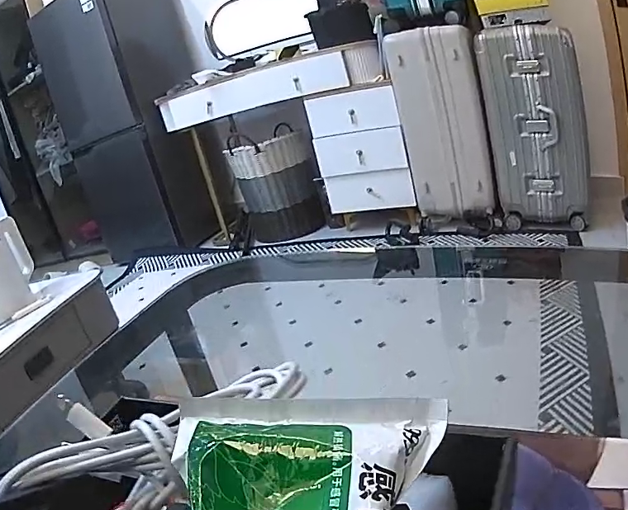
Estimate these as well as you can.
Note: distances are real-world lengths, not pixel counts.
What's the as-the-crow-flies distance from the point at [125, 234] to the point at [58, 156]? Reply in plain English.
The estimated distance from the point at [58, 156] to the point at [125, 234] is 0.64 m.
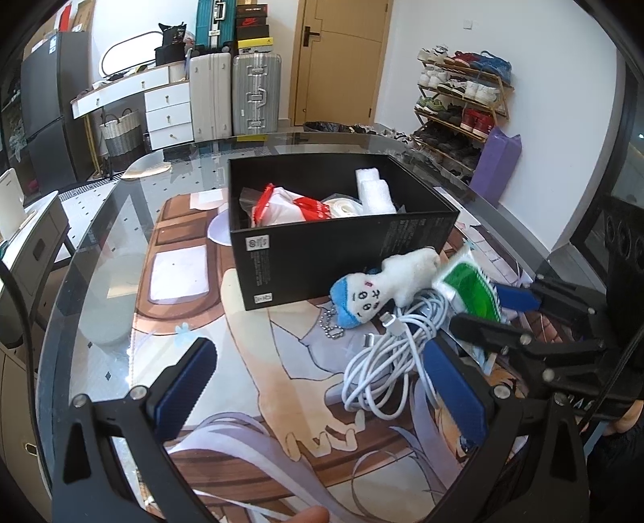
What's the as-the-crow-flies distance from the point at [469, 316] to the point at [389, 375]? Reply in plain English.
The estimated distance from the point at [389, 375] to the point at [469, 316] is 0.06 m.
